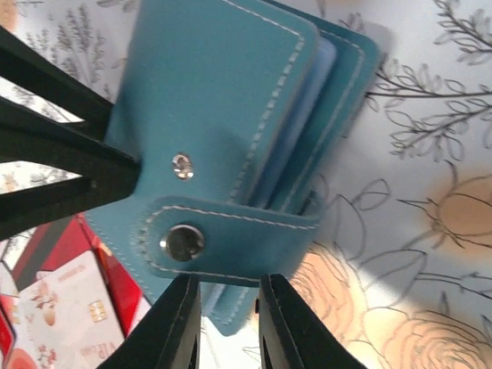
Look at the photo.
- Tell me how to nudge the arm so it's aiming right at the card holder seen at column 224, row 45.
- left: 0.4 centimetres / up: 5.5 centimetres
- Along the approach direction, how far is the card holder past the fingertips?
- 3.1 centimetres
